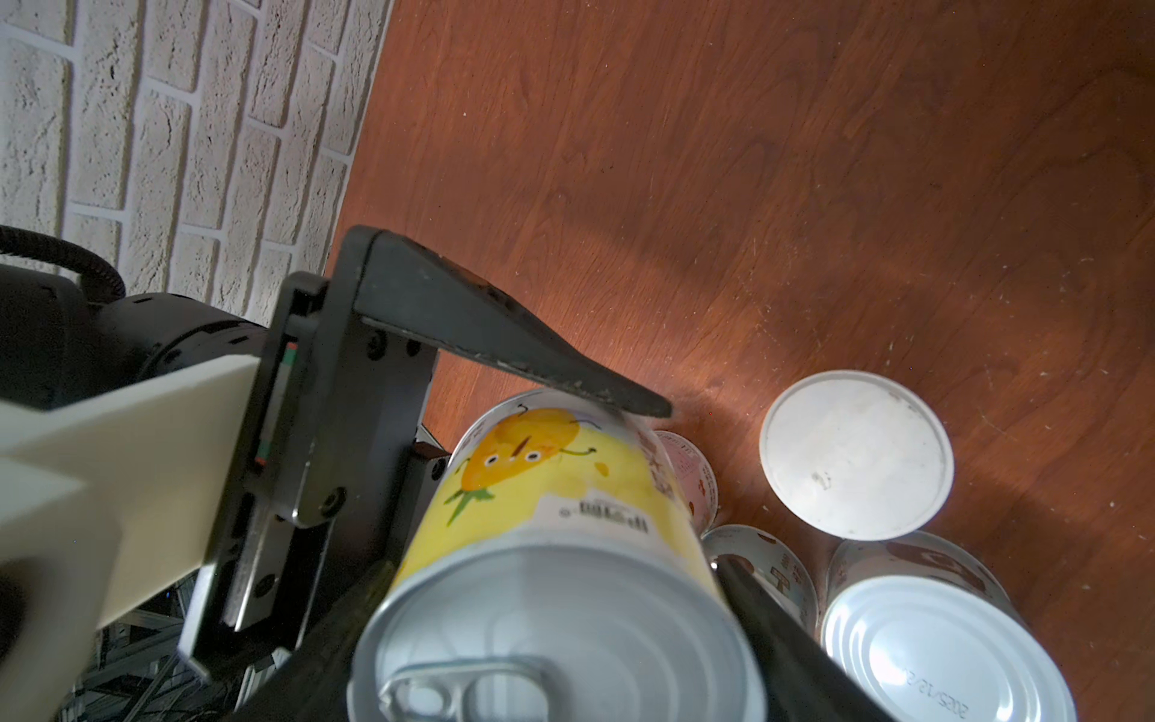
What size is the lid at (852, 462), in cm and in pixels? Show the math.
Real span: about 6.5 cm
Edges: (820, 529), (893, 381)
Span in pixels = sqrt((893 - 820)^2 + (529 - 381)^2) = 165 px
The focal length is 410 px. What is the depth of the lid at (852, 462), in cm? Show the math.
Distance from the camera = focal length * real span / span in pixels = 410 * 6.5 / 165 = 16.2 cm
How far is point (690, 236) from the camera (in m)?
0.283
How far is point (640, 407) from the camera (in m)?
0.095
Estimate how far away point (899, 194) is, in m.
0.218
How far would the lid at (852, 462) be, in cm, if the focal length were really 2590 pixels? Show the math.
Distance from the camera = focal length * real span / span in pixels = 2590 * 6.5 / 165 = 102.0 cm
